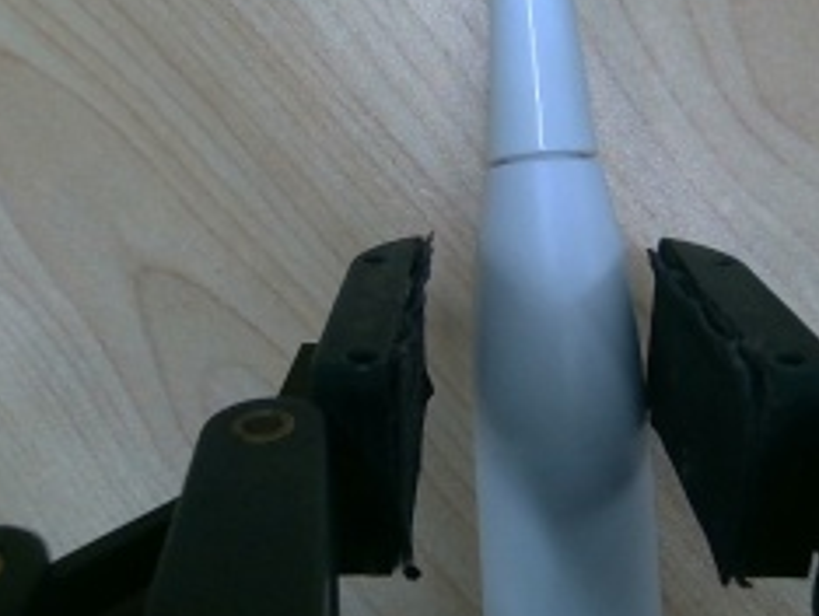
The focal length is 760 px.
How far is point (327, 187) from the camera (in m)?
0.12
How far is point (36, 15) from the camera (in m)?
0.12
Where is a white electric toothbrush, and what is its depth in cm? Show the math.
Location: (551, 358)
Endpoints: (482, 257), (625, 249)
Apparent span = sqrt((625 - 482)^2 + (257 - 249)^2) = 143 px
Physical span ≈ 1.7 cm
Depth = focal length * physical span / apparent span = 760 * 1.7 / 143 = 9.0 cm
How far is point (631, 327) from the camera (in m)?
0.09
